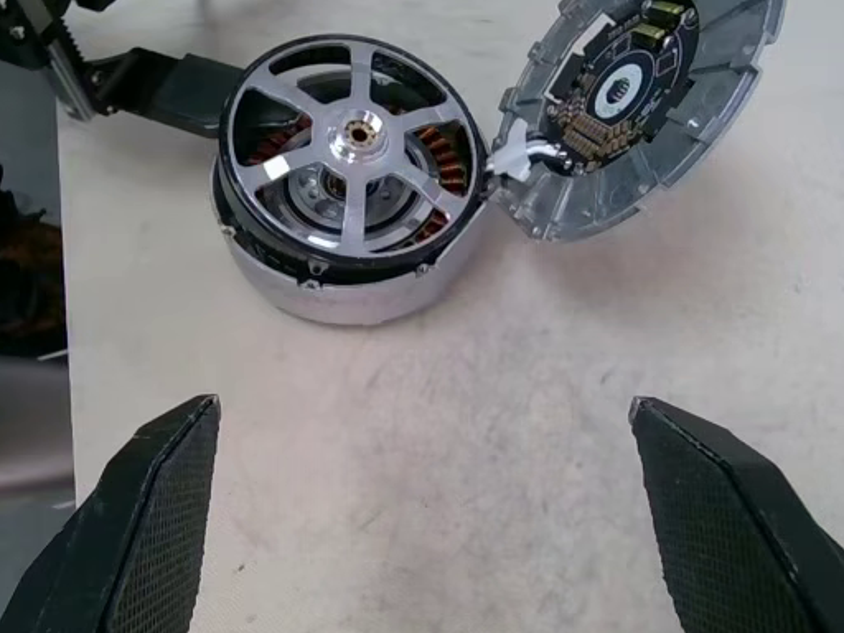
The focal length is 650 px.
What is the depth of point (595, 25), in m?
0.193
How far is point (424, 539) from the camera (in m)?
0.178
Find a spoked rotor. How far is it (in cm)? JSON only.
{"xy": [348, 135], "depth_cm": 20.1}
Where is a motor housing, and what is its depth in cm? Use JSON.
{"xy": [338, 292], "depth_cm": 19.8}
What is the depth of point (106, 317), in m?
0.217
